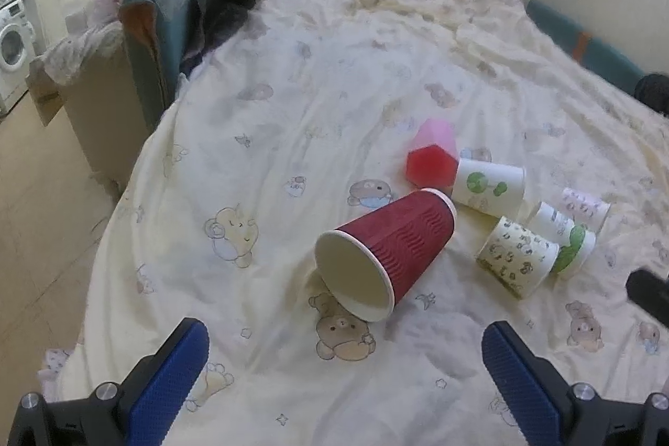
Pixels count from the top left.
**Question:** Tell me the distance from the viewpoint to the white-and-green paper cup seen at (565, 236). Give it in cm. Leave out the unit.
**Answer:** 29.9

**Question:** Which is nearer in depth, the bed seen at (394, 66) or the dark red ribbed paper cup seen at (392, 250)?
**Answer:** dark red ribbed paper cup

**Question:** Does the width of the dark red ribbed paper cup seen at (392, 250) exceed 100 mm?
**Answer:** No

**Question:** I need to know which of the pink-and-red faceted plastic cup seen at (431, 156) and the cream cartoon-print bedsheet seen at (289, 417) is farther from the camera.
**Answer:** pink-and-red faceted plastic cup

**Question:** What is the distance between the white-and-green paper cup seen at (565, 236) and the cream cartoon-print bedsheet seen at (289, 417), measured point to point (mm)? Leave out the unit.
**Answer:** 327

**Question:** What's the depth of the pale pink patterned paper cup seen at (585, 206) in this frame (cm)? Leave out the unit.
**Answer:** 32.7

